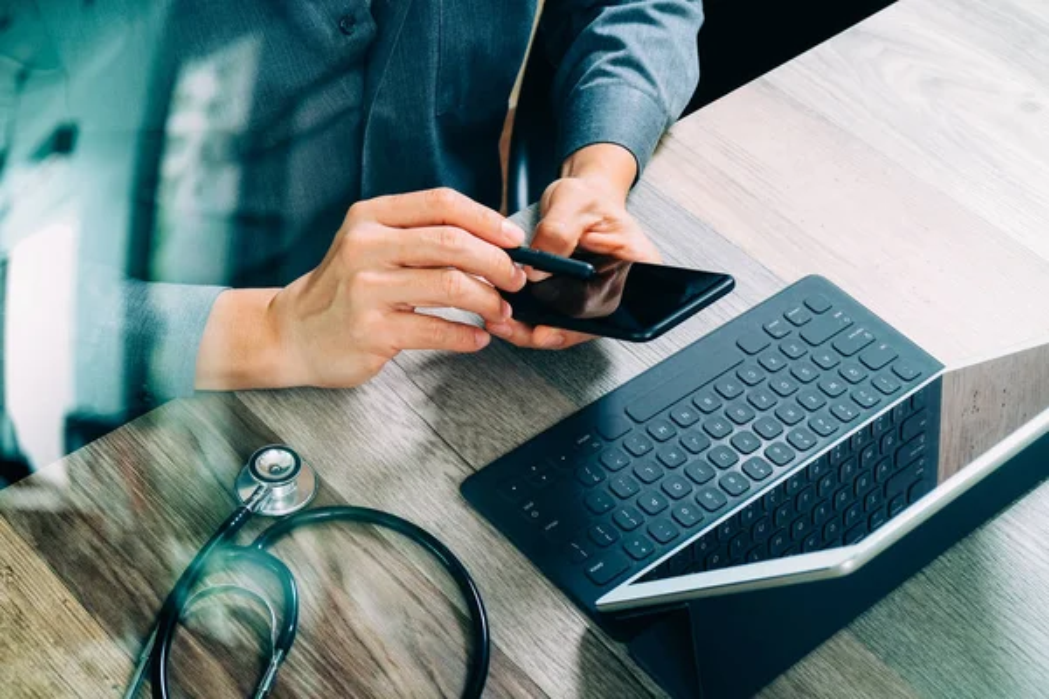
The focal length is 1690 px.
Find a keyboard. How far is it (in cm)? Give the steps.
Location: (728, 451)
Opposite edges: (504, 532), (941, 367)
Apparent size = √((941 - 504)² + (532 - 367)²) = 467 px
True size ≈ 29.1 cm
Distance from the camera = focal length · true size / apparent size = 1690 · 29.1 / 467 = 105.3 cm
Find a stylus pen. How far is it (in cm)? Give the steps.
Location: (551, 262)
Opposite edges: (507, 252), (595, 273)
Apparent size = √((595 - 507)² + (273 - 252)²) = 90 px
True size ≈ 5.6 cm
Distance from the camera = focal length · true size / apparent size = 1690 · 5.6 / 90 = 105.2 cm
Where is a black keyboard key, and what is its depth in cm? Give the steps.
Location: (680, 387)
Opposite edges: (628, 415), (736, 355)
Apparent size = √((736 - 628)² + (415 - 355)²) = 124 px
True size ≈ 8.0 cm
Distance from the camera = focal length · true size / apparent size = 1690 · 8.0 / 124 = 109.0 cm
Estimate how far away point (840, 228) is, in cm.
119.9
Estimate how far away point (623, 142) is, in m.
1.236
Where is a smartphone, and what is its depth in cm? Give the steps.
Location: (619, 297)
Opposite edges: (511, 304), (731, 289)
Apparent size = √((731 - 511)² + (304 - 289)²) = 221 px
True size ≈ 13.9 cm
Distance from the camera = focal length · true size / apparent size = 1690 · 13.9 / 221 = 106.3 cm
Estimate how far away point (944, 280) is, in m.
1.162
